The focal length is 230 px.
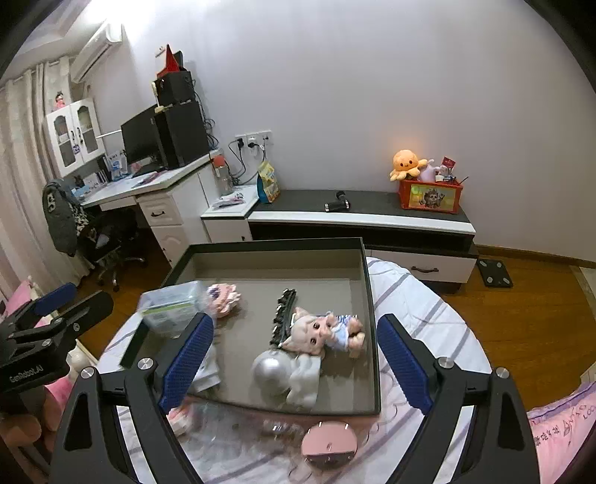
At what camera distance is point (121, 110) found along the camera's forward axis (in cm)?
126.0

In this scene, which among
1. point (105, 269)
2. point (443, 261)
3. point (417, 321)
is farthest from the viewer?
point (105, 269)

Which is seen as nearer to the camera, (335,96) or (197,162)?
(335,96)

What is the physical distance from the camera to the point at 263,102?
43.02 inches

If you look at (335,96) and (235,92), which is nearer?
(335,96)

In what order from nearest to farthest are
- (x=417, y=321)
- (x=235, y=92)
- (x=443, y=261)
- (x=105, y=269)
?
1. (x=417, y=321)
2. (x=443, y=261)
3. (x=235, y=92)
4. (x=105, y=269)

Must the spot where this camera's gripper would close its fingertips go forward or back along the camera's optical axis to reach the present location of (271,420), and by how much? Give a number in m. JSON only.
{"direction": "forward", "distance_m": 0.032}

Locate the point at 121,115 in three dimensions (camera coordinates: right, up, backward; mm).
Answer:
(-1489, 1219, -1289)

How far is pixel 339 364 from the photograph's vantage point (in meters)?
0.23

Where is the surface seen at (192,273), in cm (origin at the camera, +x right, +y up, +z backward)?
(-17.1, -3.1, -36.1)

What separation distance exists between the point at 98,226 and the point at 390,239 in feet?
6.60

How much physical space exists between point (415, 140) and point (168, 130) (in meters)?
1.33

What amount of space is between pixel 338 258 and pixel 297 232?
0.83 metres

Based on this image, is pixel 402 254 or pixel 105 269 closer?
pixel 402 254

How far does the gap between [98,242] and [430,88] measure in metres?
2.39

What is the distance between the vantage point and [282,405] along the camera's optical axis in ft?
0.65

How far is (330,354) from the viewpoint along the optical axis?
24.0 cm

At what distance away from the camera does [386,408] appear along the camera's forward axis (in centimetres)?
17.9

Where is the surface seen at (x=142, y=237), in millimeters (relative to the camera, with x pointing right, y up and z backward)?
(-1562, 185, -2016)

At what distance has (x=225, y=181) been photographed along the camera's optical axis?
1.34 metres

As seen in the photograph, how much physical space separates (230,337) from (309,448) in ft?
0.58

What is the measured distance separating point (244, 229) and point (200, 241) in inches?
11.37

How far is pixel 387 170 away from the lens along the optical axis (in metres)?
1.16

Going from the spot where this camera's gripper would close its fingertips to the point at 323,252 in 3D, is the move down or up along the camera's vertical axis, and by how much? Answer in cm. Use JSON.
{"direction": "up", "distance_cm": 4.0}

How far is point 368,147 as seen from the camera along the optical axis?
1.11 metres

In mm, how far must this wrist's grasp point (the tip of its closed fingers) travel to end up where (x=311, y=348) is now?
107

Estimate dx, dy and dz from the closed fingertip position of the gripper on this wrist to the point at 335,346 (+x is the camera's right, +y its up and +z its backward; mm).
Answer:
(40, -52, -80)
